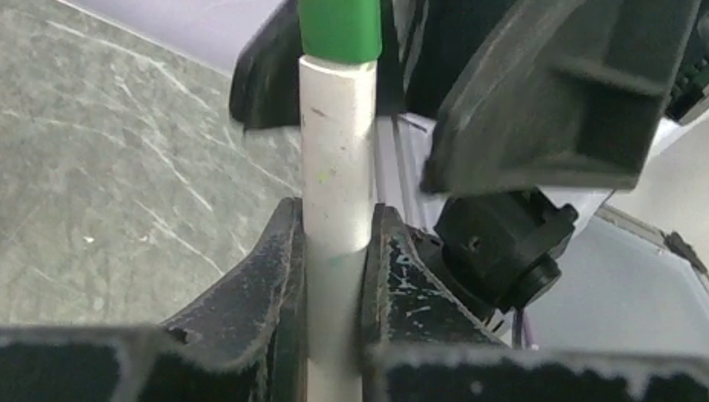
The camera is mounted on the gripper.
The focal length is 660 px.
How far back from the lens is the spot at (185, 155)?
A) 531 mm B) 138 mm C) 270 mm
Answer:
A) 531 mm
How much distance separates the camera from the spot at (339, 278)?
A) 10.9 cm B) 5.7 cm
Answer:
A) 10.9 cm
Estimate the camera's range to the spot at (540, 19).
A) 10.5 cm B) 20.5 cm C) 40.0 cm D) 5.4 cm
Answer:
A) 10.5 cm
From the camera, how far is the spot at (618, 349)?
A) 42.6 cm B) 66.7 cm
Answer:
B) 66.7 cm
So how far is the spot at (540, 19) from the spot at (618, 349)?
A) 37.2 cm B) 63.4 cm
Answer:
B) 63.4 cm
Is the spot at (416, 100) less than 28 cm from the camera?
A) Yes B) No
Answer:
A) Yes
